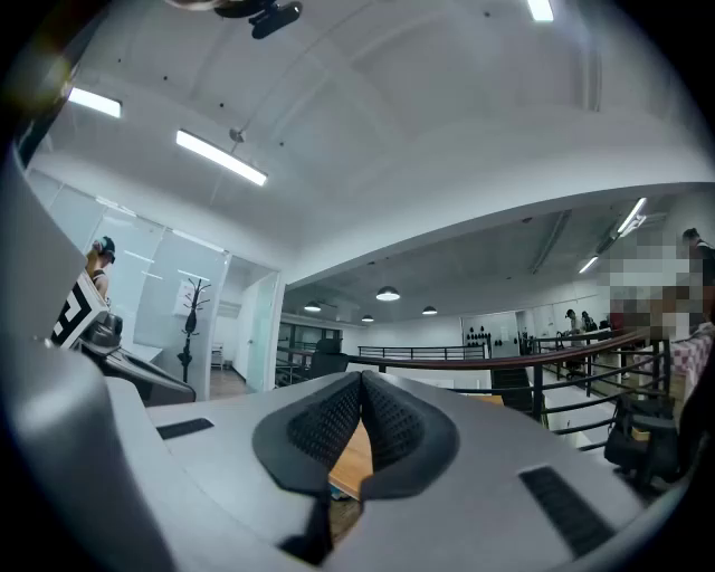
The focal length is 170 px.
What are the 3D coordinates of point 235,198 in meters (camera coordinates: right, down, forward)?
(-2.924, -2.112, 3.133)

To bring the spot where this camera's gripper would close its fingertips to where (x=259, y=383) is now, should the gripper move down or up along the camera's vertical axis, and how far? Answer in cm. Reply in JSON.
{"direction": "down", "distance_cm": 191.7}

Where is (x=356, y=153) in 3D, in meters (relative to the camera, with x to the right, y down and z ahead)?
(-0.081, -2.423, 2.563)

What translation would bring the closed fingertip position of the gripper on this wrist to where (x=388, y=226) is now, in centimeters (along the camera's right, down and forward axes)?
(37.6, -92.3, 214.1)

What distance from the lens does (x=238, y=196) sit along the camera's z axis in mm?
3135

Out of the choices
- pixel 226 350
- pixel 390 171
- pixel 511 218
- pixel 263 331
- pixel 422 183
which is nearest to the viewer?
pixel 511 218

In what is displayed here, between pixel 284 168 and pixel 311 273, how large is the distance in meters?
2.19

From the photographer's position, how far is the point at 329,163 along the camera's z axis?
2.74 m

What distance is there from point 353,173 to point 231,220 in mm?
2737

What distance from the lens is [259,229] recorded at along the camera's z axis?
341.3 cm

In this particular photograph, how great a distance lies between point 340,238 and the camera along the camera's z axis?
288.0 centimetres

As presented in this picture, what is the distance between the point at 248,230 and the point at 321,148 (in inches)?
89.22

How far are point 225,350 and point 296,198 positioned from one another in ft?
18.75

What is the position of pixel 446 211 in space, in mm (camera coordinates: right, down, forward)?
(979, -897, 1748)

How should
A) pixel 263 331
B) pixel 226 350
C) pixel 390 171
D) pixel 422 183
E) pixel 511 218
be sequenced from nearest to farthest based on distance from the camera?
pixel 511 218 < pixel 422 183 < pixel 390 171 < pixel 263 331 < pixel 226 350

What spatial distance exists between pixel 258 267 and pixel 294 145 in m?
2.63

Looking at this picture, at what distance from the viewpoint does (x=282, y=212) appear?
3811 mm

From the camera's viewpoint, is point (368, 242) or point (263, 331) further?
point (263, 331)

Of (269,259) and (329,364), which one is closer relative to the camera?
(329,364)

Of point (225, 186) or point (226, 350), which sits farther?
point (226, 350)

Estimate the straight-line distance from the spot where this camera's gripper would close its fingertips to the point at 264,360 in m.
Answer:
3.79

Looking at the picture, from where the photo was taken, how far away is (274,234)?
3.64 m

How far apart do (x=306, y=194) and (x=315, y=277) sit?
1898 millimetres

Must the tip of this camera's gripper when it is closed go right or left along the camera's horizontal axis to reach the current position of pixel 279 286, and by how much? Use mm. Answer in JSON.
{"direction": "left", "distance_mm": 1763}

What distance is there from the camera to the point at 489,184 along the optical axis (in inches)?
57.65

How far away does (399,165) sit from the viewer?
8.157 ft

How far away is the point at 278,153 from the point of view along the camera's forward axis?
248.6 centimetres
